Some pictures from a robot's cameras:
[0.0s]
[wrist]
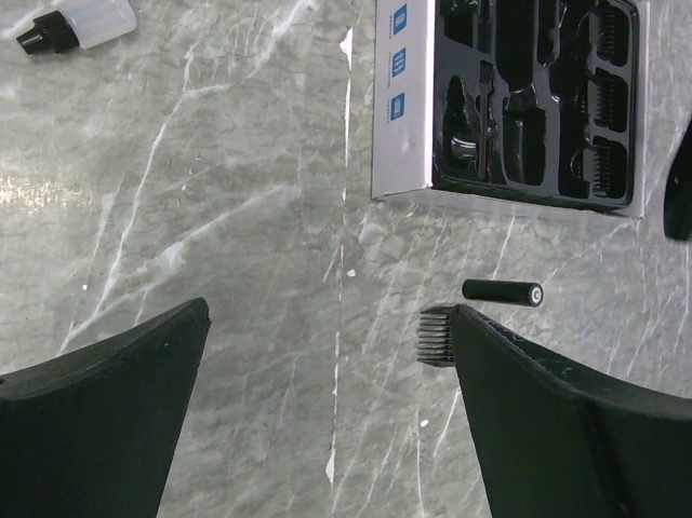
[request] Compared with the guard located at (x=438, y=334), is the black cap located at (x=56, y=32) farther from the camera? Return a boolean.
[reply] False
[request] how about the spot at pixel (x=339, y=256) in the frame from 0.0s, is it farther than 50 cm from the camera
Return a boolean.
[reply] False
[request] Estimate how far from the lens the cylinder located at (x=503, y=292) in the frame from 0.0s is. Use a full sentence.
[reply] The distance from the camera to the cylinder located at (x=503, y=292) in the frame from 0.0s comes out to 32.7 cm.
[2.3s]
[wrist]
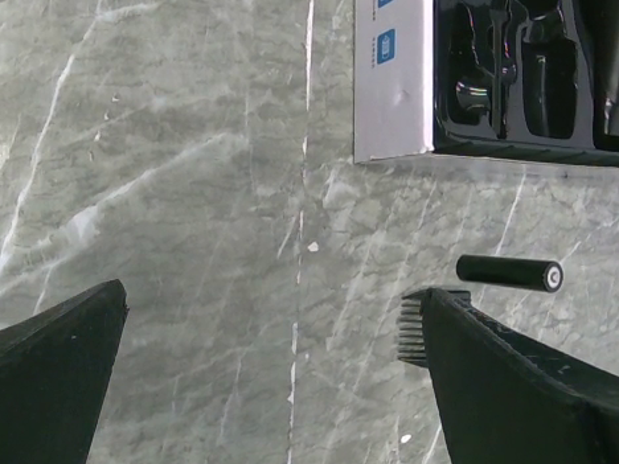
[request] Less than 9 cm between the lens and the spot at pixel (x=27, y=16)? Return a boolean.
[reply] False
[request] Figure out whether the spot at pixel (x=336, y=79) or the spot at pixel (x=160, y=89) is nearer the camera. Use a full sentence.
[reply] Of the spot at pixel (x=160, y=89) and the spot at pixel (x=336, y=79), the camera is closer to the spot at pixel (x=160, y=89).
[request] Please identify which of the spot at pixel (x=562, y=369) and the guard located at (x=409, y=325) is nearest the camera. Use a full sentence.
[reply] The spot at pixel (x=562, y=369) and the guard located at (x=409, y=325) differ in depth, and the closer of them is the spot at pixel (x=562, y=369).
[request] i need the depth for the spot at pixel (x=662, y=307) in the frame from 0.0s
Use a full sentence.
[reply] Seen from the camera, the spot at pixel (x=662, y=307) in the frame from 0.0s lies at a depth of 55.0 cm.
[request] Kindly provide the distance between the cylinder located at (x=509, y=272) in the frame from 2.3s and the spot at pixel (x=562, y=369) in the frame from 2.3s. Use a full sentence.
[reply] Measured in 3D, the distance from the cylinder located at (x=509, y=272) in the frame from 2.3s to the spot at pixel (x=562, y=369) in the frame from 2.3s is 23.5 cm.
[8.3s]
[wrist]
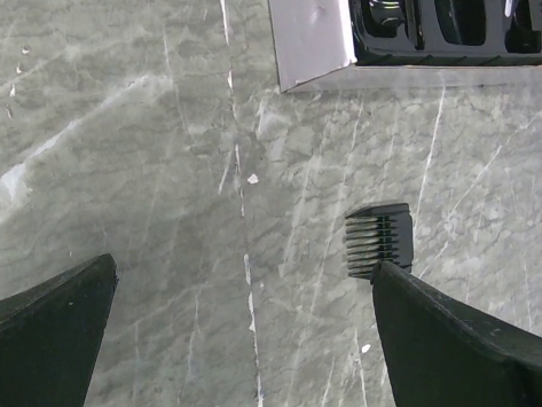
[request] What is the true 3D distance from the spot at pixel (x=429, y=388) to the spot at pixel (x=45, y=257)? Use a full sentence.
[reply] The distance from the spot at pixel (x=429, y=388) to the spot at pixel (x=45, y=257) is 17.1 cm.
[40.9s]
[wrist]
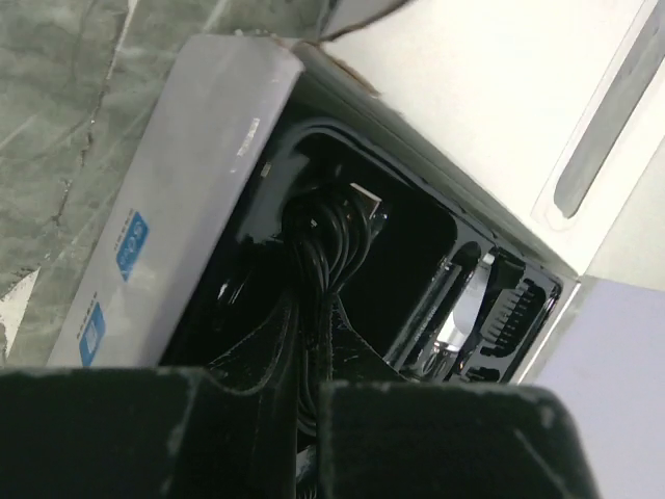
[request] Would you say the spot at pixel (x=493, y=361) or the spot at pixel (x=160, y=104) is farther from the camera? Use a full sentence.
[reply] Looking at the spot at pixel (x=493, y=361) and the spot at pixel (x=160, y=104), the one further back is the spot at pixel (x=493, y=361).
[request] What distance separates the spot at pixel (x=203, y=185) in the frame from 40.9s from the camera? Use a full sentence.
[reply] Seen from the camera, the spot at pixel (x=203, y=185) in the frame from 40.9s lies at a depth of 8.7 cm.
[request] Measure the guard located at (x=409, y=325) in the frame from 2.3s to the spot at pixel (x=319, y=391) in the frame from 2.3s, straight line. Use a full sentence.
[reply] Taking depth into account, the guard located at (x=409, y=325) in the frame from 2.3s and the spot at pixel (x=319, y=391) in the frame from 2.3s are 7.3 cm apart.
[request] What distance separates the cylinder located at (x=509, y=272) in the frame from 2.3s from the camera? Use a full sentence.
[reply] From where the picture was taken, the cylinder located at (x=509, y=272) in the frame from 2.3s is about 31.3 cm away.
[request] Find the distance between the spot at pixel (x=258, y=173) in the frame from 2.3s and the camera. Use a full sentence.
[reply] The camera is separated from the spot at pixel (x=258, y=173) in the frame from 2.3s by 27.2 cm.
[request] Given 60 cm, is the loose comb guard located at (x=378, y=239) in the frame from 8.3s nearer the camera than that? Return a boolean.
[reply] True
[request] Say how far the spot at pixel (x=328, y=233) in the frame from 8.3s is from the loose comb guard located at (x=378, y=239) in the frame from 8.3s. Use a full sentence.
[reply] Taking depth into account, the spot at pixel (x=328, y=233) in the frame from 8.3s and the loose comb guard located at (x=378, y=239) in the frame from 8.3s are 4.0 cm apart.
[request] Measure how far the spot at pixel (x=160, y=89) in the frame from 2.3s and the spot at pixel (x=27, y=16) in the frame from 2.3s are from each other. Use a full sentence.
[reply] As the crow flies, the spot at pixel (x=160, y=89) in the frame from 2.3s to the spot at pixel (x=27, y=16) in the frame from 2.3s is 6.2 cm.
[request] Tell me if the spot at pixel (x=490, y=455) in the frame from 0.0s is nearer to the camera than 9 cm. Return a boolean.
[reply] False
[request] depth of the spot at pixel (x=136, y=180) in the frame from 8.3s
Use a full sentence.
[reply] The range from the camera to the spot at pixel (x=136, y=180) in the frame from 8.3s is 22.2 cm.
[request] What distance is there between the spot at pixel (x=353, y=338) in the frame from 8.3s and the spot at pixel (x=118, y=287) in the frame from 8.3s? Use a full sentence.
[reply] The real-world distance between the spot at pixel (x=353, y=338) in the frame from 8.3s and the spot at pixel (x=118, y=287) in the frame from 8.3s is approximately 16.1 cm.
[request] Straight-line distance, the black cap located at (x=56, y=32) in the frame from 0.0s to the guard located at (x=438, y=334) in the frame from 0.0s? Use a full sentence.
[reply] In the real scene, the black cap located at (x=56, y=32) in the frame from 0.0s and the guard located at (x=438, y=334) in the frame from 0.0s are separated by 30.9 cm, point to point.
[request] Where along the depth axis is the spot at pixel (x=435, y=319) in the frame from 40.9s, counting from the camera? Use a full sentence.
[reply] Relative to the camera, the spot at pixel (x=435, y=319) in the frame from 40.9s sits at a depth of 19.1 cm.
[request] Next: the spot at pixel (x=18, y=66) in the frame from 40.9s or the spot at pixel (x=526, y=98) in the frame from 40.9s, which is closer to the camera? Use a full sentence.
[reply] Of the spot at pixel (x=18, y=66) in the frame from 40.9s and the spot at pixel (x=526, y=98) in the frame from 40.9s, the shallower in depth is the spot at pixel (x=18, y=66) in the frame from 40.9s.
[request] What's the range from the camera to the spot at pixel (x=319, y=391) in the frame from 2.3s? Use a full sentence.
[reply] The camera sees the spot at pixel (x=319, y=391) in the frame from 2.3s at a depth of 29.6 cm.
